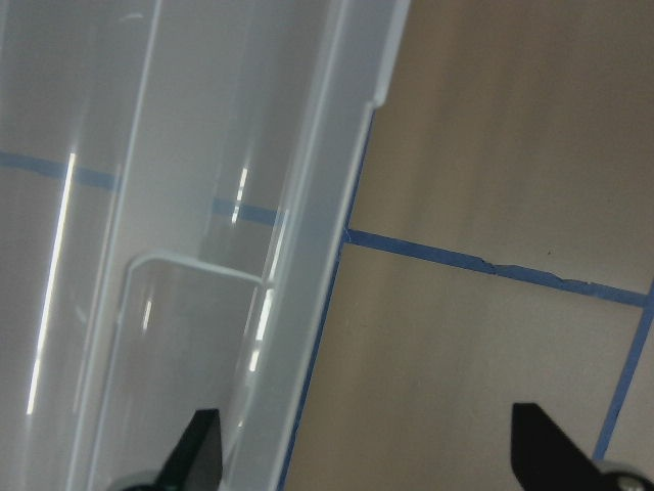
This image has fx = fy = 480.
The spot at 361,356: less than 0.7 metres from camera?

yes

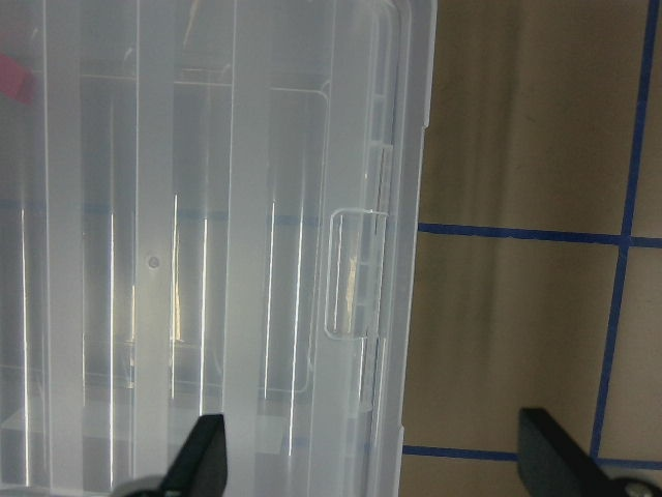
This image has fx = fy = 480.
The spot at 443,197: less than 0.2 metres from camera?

no

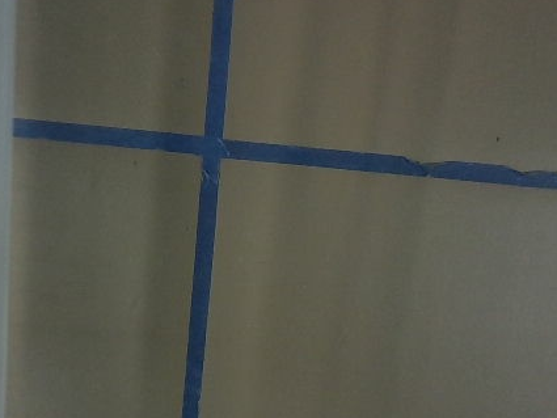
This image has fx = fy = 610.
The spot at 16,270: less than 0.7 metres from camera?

yes

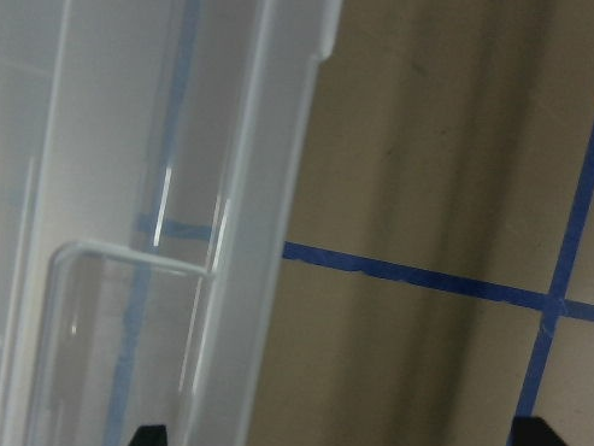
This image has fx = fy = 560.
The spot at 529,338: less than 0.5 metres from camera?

yes

